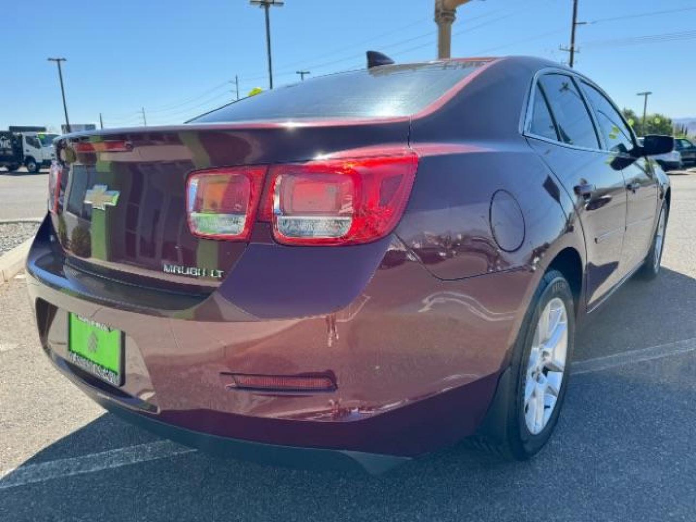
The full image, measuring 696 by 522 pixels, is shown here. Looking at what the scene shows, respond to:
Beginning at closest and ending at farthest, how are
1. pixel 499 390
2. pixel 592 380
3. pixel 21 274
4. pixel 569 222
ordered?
pixel 499 390
pixel 569 222
pixel 592 380
pixel 21 274

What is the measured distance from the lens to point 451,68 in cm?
229

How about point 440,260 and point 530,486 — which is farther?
point 530,486

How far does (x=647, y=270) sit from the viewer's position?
4.46 metres

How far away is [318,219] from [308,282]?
167mm

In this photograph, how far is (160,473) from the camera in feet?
6.88

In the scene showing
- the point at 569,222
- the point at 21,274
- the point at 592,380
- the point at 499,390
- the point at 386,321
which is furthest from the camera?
the point at 21,274

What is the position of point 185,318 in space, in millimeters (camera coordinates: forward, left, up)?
(1453, 425, -150)

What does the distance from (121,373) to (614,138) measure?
2958mm

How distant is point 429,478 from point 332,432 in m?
0.76

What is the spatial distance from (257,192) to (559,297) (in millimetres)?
1314

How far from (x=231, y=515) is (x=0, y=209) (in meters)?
11.6

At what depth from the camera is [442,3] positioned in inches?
385

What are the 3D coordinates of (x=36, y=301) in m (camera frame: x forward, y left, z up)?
(2.04, 1.14, -0.15)

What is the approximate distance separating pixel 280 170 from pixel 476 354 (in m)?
0.78

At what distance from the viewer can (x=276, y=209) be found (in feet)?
4.67

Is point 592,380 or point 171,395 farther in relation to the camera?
point 592,380

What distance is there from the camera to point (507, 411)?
6.14 feet

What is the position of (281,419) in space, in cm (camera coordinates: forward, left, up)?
(144, 17, -41)

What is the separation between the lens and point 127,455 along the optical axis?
2.22 m

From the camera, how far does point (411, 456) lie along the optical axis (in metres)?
1.60

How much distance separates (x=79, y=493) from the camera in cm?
199

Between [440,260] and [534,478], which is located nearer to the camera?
[440,260]
